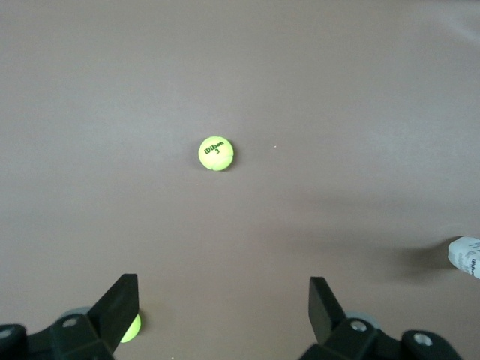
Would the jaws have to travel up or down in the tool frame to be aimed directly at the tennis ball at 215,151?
up
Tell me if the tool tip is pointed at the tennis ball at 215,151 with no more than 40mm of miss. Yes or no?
No
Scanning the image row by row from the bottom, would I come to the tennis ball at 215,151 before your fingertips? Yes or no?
No
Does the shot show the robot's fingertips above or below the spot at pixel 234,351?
Above
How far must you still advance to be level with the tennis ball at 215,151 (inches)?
16.0
